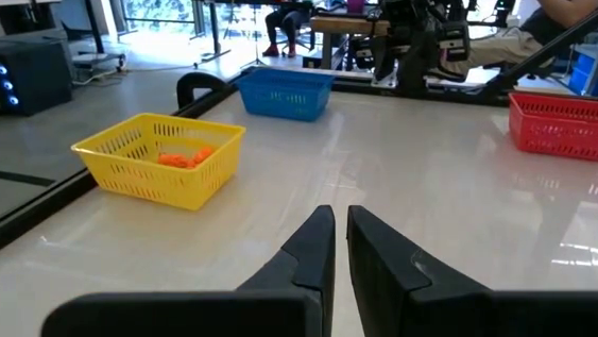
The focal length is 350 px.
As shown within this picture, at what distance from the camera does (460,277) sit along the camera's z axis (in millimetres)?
62

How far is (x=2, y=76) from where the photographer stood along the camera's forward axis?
103.32 inches

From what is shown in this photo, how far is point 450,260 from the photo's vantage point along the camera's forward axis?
1.042ft

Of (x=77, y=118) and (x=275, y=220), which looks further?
(x=77, y=118)

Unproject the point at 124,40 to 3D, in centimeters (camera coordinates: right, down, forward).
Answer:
(-226.5, -165.9, 447.0)

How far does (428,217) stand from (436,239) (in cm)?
3.8

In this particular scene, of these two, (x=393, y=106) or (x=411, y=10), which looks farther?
(x=393, y=106)

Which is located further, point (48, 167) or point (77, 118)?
point (77, 118)

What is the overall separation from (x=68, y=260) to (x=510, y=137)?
2.071 feet

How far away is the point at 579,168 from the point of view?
473mm

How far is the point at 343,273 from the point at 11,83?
3323 millimetres

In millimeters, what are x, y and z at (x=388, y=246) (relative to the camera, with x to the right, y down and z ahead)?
(20, 17, 76)

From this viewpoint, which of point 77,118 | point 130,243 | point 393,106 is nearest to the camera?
point 130,243

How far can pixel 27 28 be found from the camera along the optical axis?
9.832 ft

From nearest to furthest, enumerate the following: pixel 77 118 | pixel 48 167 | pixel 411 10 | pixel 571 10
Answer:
1. pixel 411 10
2. pixel 571 10
3. pixel 48 167
4. pixel 77 118

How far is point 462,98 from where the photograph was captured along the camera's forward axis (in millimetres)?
697

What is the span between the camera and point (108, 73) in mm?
3806

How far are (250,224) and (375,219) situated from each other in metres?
0.28

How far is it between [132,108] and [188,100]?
2.60m

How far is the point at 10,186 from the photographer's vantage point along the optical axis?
6.198 feet

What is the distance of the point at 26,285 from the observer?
0.952 feet

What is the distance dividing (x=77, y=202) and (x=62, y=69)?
333.0 centimetres

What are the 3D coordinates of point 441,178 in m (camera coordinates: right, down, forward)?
(0.188, 0.013, 0.450)
